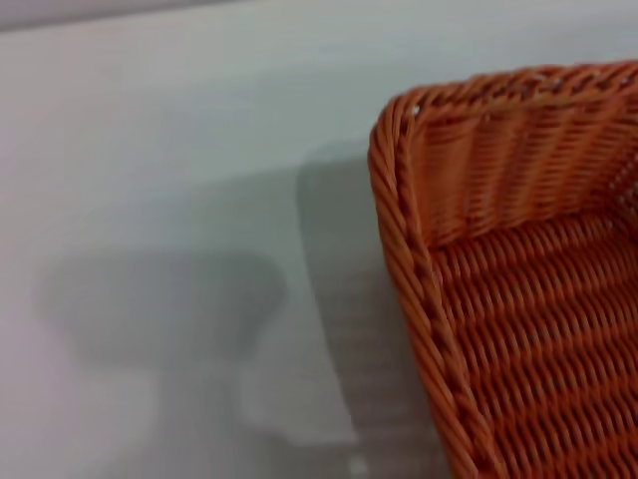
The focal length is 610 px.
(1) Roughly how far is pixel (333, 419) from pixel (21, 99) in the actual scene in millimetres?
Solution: It comes to 262 mm.
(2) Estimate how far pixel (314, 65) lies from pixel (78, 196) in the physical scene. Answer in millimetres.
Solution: roughly 174 mm
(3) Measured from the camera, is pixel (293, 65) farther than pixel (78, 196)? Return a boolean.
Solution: True
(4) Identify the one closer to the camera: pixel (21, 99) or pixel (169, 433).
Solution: It looks like pixel (169, 433) is nearer.
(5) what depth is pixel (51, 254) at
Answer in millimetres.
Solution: The camera is 328 mm from pixel (51, 254).
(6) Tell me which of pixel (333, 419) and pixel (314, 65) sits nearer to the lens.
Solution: Pixel (333, 419) is the nearer one.
